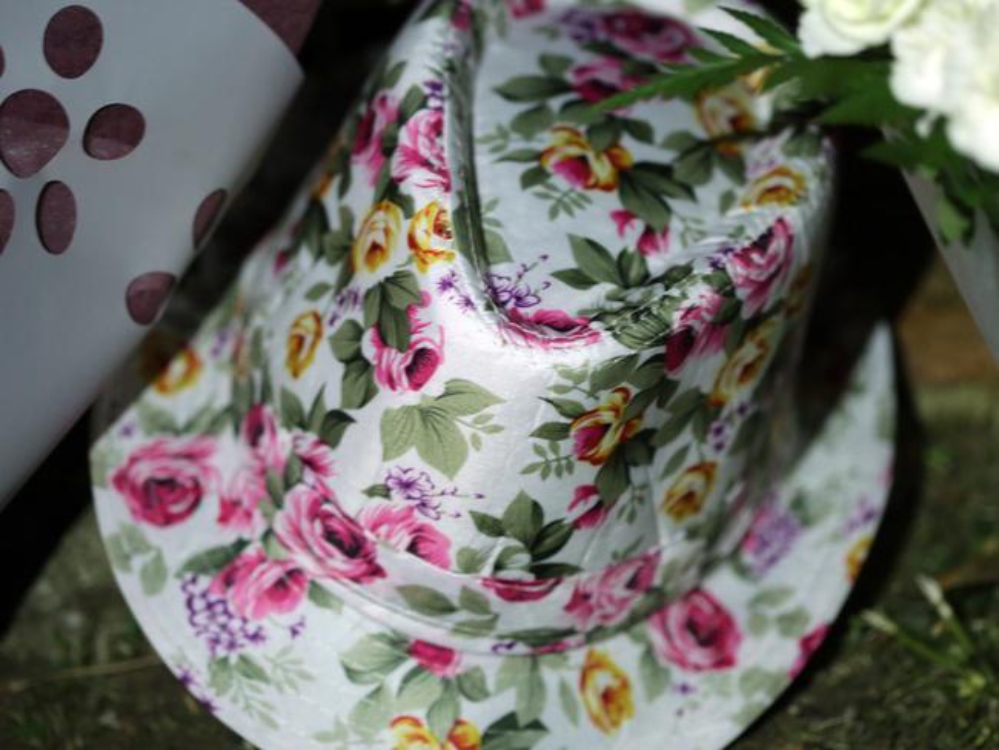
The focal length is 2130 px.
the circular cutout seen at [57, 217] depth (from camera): 64.9 centimeters.
